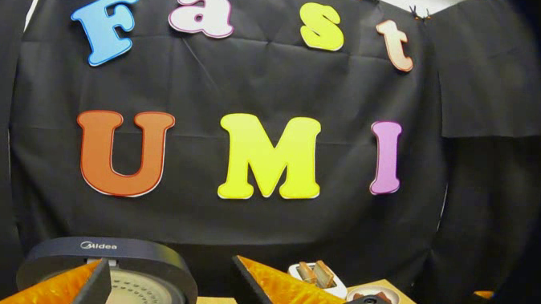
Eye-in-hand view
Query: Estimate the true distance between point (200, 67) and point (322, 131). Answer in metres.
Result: roughly 0.463 metres
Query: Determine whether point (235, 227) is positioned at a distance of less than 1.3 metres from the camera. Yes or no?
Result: yes
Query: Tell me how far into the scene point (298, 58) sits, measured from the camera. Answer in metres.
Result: roughly 0.838 metres
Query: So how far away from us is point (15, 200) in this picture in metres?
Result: roughly 0.499 metres
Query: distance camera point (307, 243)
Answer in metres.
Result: roughly 0.830 metres
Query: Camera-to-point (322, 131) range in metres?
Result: roughly 0.861 metres
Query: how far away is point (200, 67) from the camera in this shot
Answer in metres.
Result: roughly 0.742 metres
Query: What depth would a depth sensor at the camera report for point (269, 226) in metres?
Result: roughly 0.794 metres
